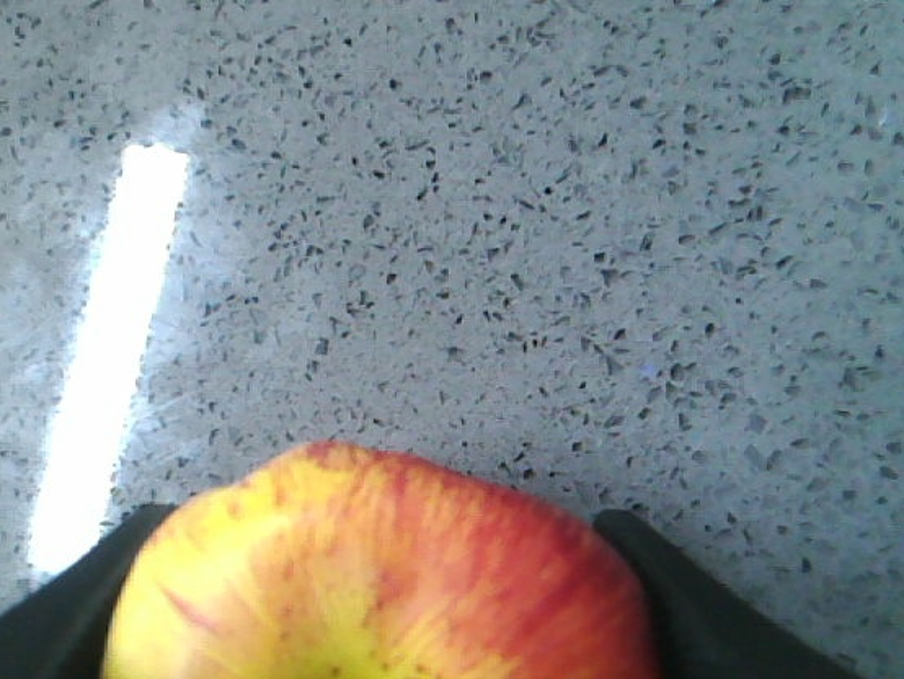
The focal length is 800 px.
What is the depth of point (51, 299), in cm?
16.7
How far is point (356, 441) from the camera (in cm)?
15.3
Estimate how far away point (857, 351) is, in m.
0.147
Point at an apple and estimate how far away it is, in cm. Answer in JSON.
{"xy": [350, 616], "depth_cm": 8.4}
